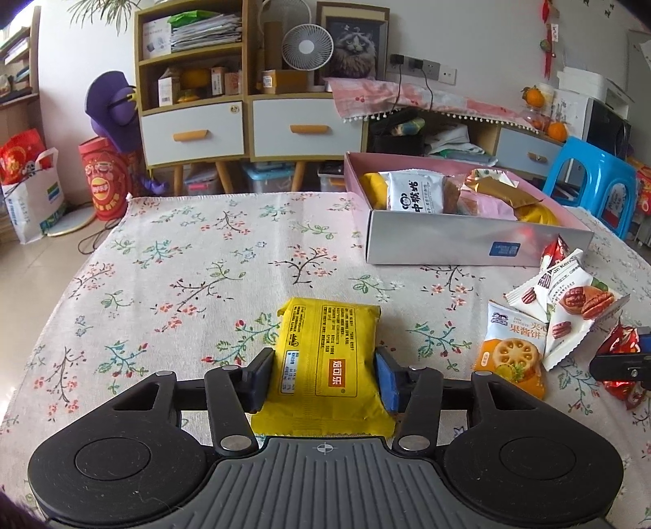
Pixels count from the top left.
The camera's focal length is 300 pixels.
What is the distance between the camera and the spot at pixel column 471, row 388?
8.7 centimetres
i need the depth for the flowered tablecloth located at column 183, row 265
23.6 centimetres
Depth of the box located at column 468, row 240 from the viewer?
22.6 centimetres
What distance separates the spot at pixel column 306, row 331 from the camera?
14.8 centimetres
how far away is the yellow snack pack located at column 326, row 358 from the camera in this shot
13.6 centimetres
